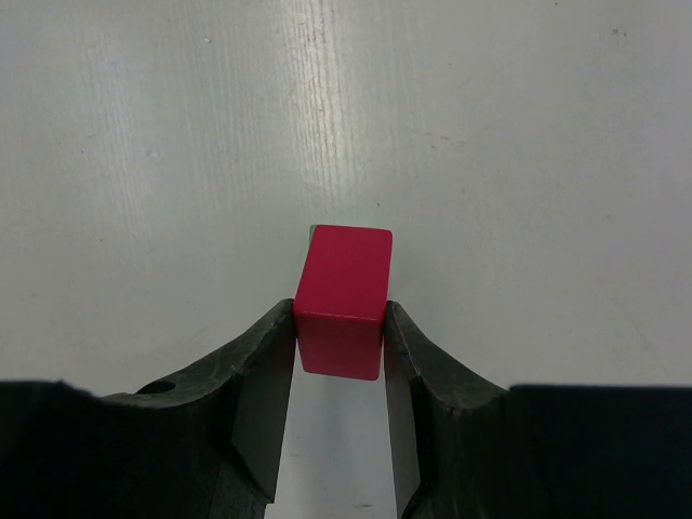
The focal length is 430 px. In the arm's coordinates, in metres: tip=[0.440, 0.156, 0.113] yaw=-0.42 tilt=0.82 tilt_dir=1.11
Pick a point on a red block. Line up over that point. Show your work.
Red block: at (340, 303)
Spot straight below the gripper: (338, 310)
Offset right in the image: about 0.000 m
Offset up in the image: about 0.004 m
Image right, in the arm's axes = (cos(yaw), sin(yaw)) = (cos(-0.42), sin(-0.42)) = (0.913, -0.408)
Image up, in the arm's axes = (-sin(yaw), cos(yaw)) = (0.408, 0.913)
Move = offset right * image right + offset up * image up = 0.000 * (0.913, -0.408) + 0.004 * (0.408, 0.913) = (0.002, 0.004) m
New position = tip + move = (0.440, 0.156) + (0.002, 0.004) = (0.442, 0.160) m
Distance to move = sqrt(0.002^2 + 0.004^2) = 0.004 m
Lined up to begin with (within 0.02 m)? 0.004 < 0.02, so yes
